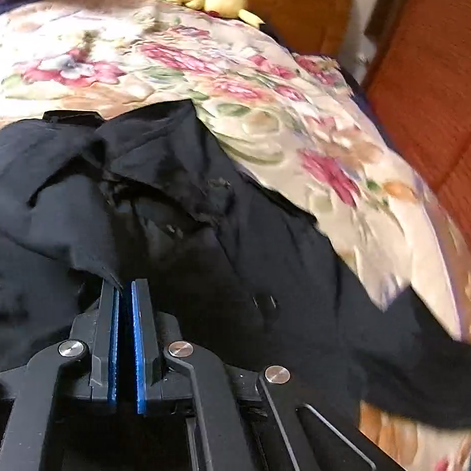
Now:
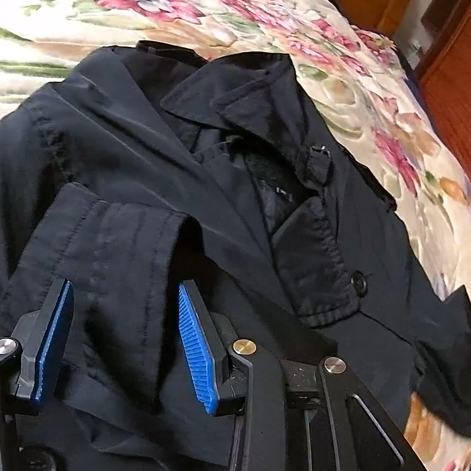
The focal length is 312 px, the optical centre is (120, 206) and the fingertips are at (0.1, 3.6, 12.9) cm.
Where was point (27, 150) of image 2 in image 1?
out of view
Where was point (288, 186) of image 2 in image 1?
[178, 222]
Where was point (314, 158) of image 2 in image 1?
[212, 192]
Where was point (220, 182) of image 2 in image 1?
[105, 228]
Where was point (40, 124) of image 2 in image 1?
out of view
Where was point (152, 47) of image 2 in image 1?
[56, 116]
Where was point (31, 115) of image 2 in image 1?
out of view
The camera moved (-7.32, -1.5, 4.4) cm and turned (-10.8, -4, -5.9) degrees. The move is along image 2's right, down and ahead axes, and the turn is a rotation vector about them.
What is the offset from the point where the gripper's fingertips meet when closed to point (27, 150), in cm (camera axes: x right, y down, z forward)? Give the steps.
In image 1: out of view, so can't triangulate
Depth by eye ≈ 18.9 cm
Right of the camera ≈ -5.9 cm
Down from the camera ≈ -3.6 cm
From the fingertips = (right, down, depth) - fingertips = (-5.9, -3.6, 18.9) - (0.1, 3.6, 12.9) = (-6.0, -7.2, 6.0) cm
Between the fingers? no
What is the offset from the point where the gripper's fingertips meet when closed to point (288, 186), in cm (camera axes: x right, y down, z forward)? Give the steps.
In image 1: (178, 222)
Lens distortion: too large to triangulate
Depth by eye ≈ 25.1 cm
Right of the camera ≈ 15.1 cm
Down from the camera ≈ -1.9 cm
From the fingertips = (right, down, depth) - fingertips = (15.1, -1.9, 25.1) - (0.1, 3.6, 12.9) = (15.0, -5.5, 12.2) cm
Between the fingers? no
